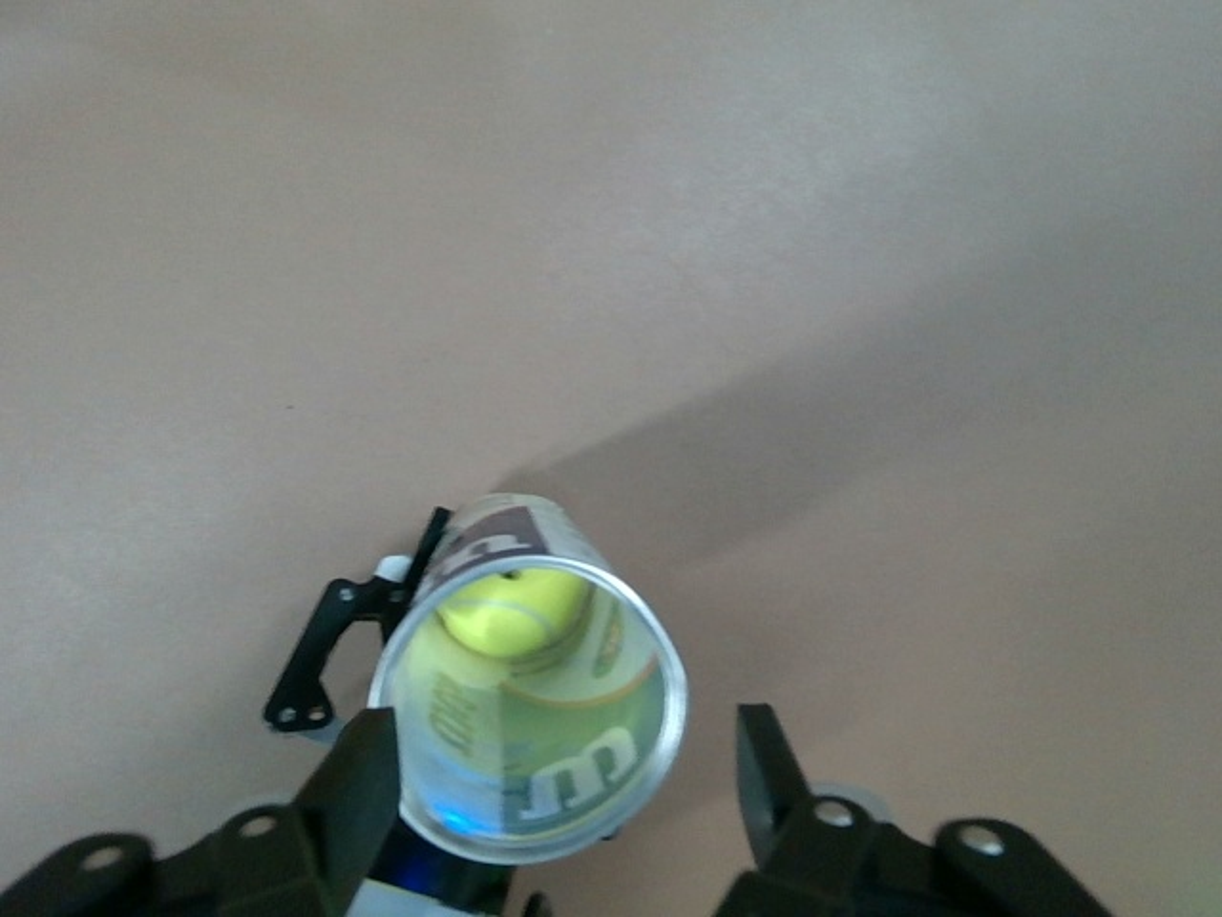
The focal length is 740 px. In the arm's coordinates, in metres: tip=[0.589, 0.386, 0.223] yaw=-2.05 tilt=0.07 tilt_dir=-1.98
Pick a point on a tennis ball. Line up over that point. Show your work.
Tennis ball: pixel (512, 612)
Where the gripper would land: (559, 530)
Offset right in the image ≈ -0.020 m
Offset up in the image ≈ -0.020 m
Image right, in the arm's axes = (cos(yaw), sin(yaw)) = (cos(-2.05), sin(-2.05)) = (-0.461, -0.887)
Image up, in the arm's axes = (-sin(yaw), cos(yaw)) = (0.887, -0.461)
Move = offset right × image right + offset up × image up = -0.020 × (-0.461, -0.887) + (-0.020) × (0.887, -0.461) = (-0.009, 0.027) m
Target = tip + move = (0.589, 0.386) + (-0.009, 0.027) = (0.580, 0.413) m
Length of the move = √((-0.009)² + 0.027²) = 0.028 m
Already lined up (within 0.02 m)? 0.028 ≥ 0.02, so no
